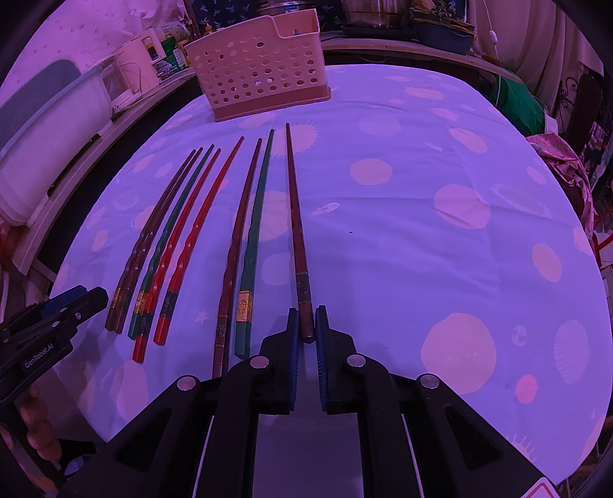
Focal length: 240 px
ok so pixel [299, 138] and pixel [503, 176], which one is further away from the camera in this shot pixel [299, 138]
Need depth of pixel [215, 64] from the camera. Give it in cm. 23.1 cm
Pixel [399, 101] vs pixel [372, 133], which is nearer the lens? pixel [372, 133]
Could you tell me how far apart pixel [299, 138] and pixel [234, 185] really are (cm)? 8.7 cm
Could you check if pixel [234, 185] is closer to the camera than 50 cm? yes
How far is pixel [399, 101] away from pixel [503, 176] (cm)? 17.7 cm
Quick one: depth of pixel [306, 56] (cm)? 22.9 cm
